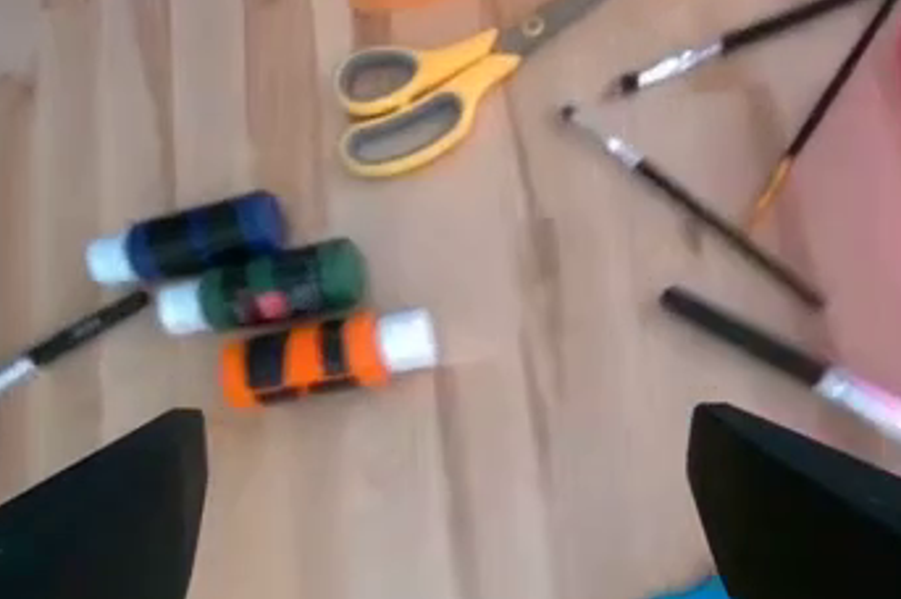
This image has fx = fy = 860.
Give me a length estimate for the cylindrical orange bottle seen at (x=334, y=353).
10.4 cm
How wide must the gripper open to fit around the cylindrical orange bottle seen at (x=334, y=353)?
3.1 cm
